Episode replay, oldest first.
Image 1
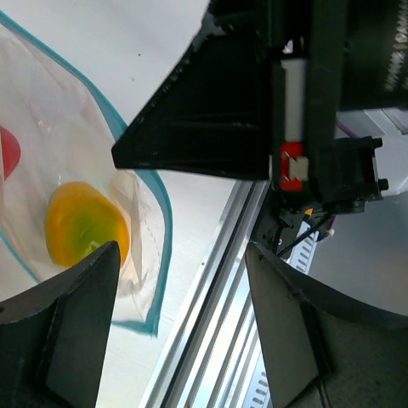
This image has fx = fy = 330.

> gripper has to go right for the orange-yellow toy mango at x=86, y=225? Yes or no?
No.
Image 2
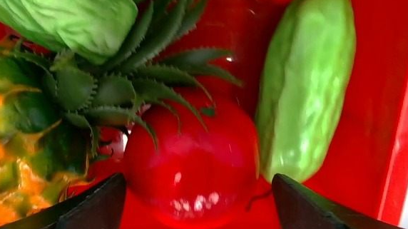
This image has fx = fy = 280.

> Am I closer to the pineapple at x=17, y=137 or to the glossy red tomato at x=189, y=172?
Of the pineapple at x=17, y=137 and the glossy red tomato at x=189, y=172, the fingers are closer to the glossy red tomato.
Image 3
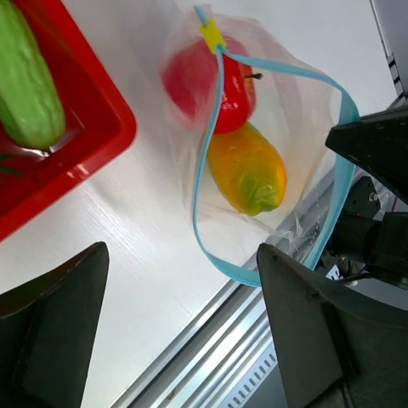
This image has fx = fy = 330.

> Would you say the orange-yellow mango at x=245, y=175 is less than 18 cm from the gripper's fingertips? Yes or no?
Yes.
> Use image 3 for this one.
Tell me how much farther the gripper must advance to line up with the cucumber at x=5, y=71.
Along the gripper's pointing direction, the cucumber at x=5, y=71 lies ahead of the fingertips by 13.6 cm.
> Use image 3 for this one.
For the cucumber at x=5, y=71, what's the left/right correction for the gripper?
The lateral offset of the cucumber at x=5, y=71 from the gripper fingertips is 12.6 cm left.
